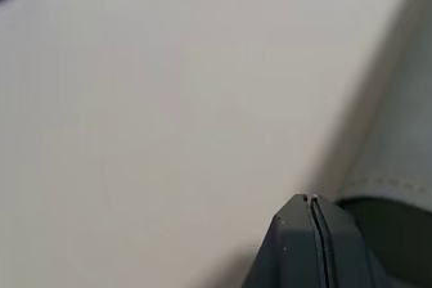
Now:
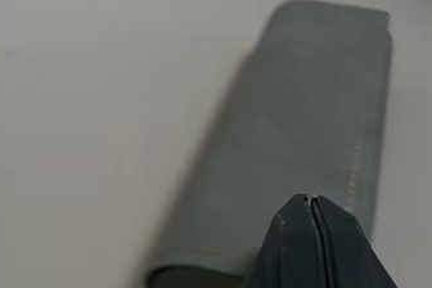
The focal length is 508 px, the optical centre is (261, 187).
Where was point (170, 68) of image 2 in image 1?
out of view
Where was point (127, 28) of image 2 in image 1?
out of view
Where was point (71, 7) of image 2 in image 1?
out of view
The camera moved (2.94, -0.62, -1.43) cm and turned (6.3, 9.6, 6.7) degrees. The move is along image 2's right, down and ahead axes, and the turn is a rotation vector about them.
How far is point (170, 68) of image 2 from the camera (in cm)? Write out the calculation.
Same point in image 1: out of view, so can't triangulate
Depth ≈ 23.1 cm
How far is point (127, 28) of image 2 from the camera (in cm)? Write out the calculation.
Same point in image 1: out of view, so can't triangulate
Depth ≈ 25.0 cm
